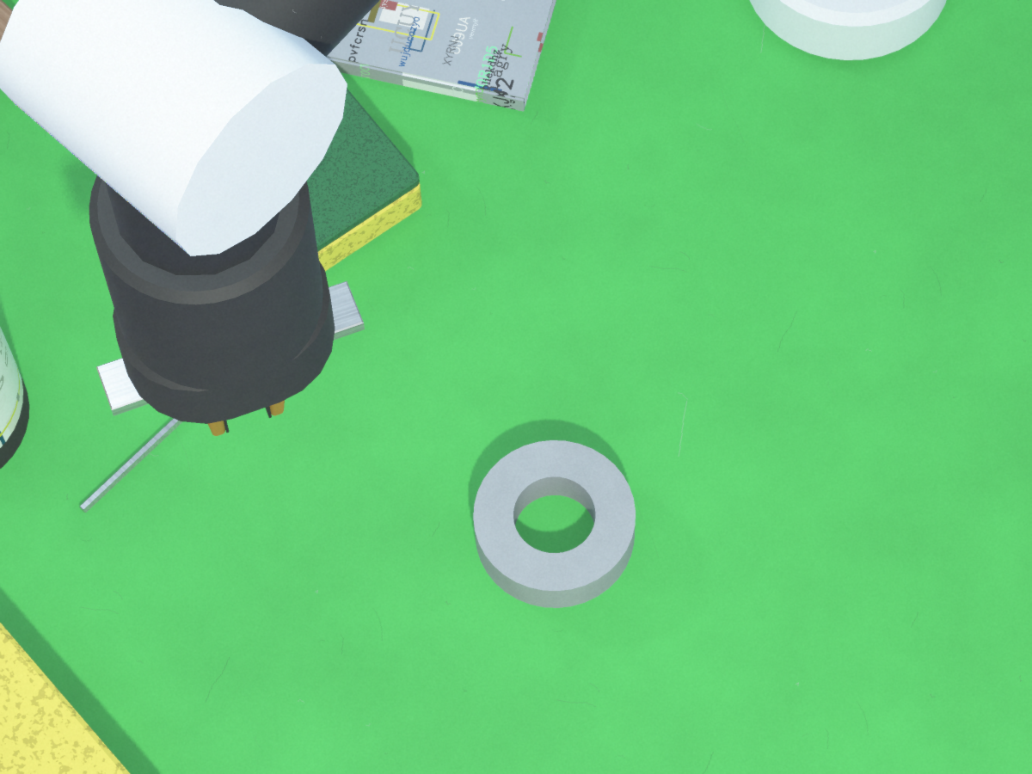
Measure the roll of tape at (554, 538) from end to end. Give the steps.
Physical size: about 6.6 cm
Endpoints: (554, 440), (554, 607)
Size in the image = 607 - 440 = 167 px
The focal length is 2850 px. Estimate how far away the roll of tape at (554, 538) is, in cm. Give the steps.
Distance = focal length * physical size / size in the image = 2850 * 6.6 / 167 = 112.6 cm
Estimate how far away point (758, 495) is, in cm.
112.7
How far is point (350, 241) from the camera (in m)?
1.164
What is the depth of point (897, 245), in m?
1.172
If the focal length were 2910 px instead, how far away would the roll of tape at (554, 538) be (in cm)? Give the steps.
Distance = focal length * physical size / size in the image = 2910 * 6.6 / 167 = 115.0 cm
